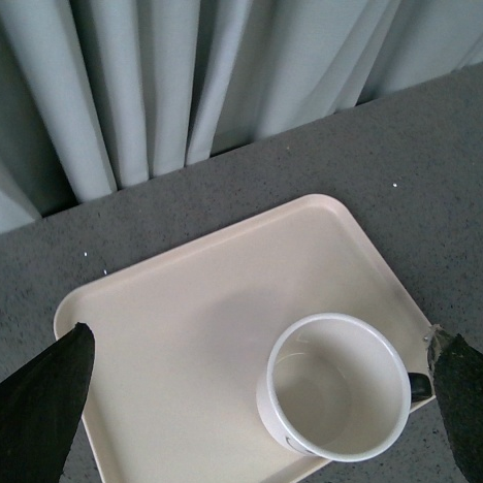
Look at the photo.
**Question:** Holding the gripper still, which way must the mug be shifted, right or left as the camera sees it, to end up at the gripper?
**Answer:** Left

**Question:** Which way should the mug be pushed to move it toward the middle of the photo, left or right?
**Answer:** Left

